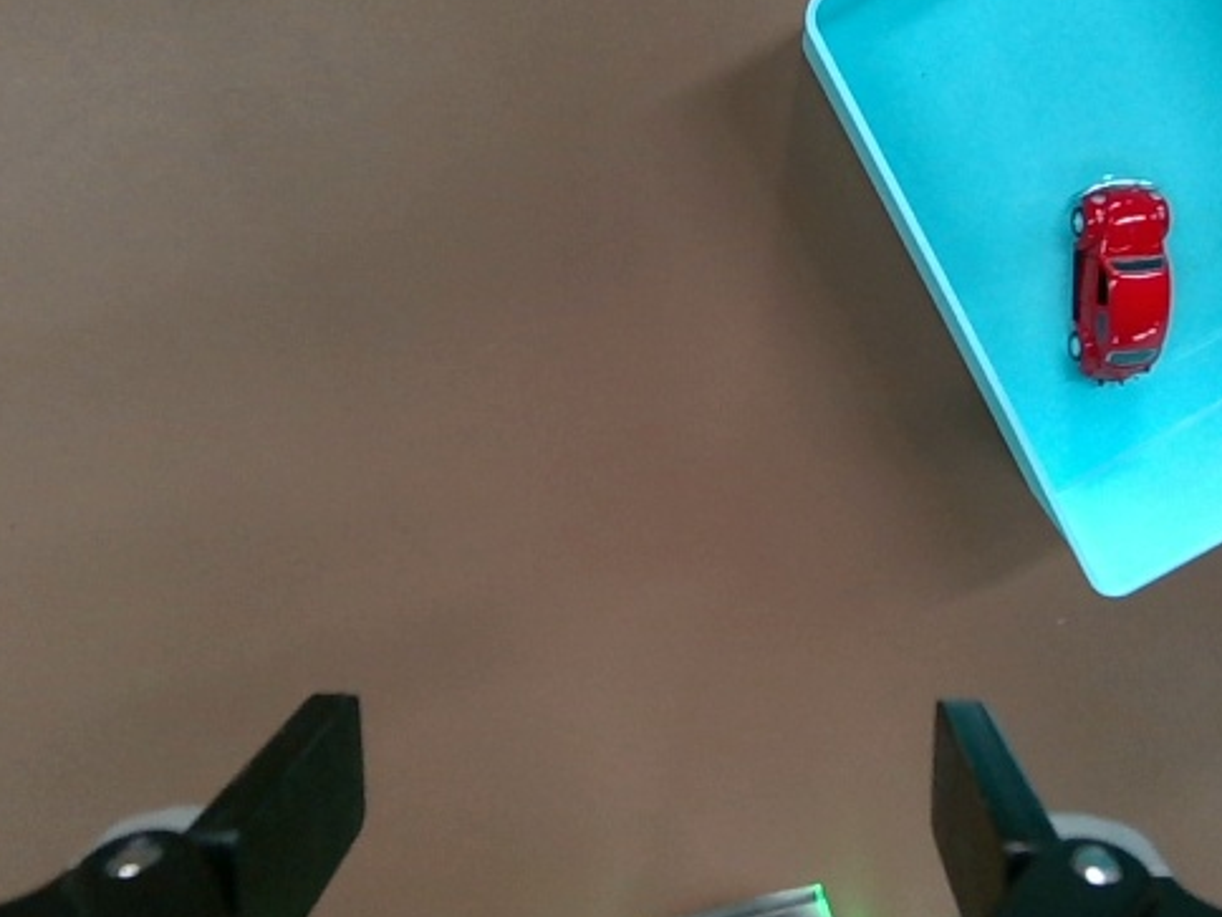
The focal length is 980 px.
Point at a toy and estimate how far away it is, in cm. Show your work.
Position in the image: (1122, 213)
Edges: (1118, 380), (1122, 181)
Apparent span = sqrt((1122 - 1118)^2 + (380 - 181)^2) = 199 px
Actual span: about 10.7 cm
Distance from the camera = focal length * actual span / apparent span = 980 * 10.7 / 199 = 52.7 cm
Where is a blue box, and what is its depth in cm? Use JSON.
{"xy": [1187, 8], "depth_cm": 50.2}
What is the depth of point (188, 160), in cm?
50.1
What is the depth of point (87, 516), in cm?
54.6
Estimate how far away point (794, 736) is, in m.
0.60
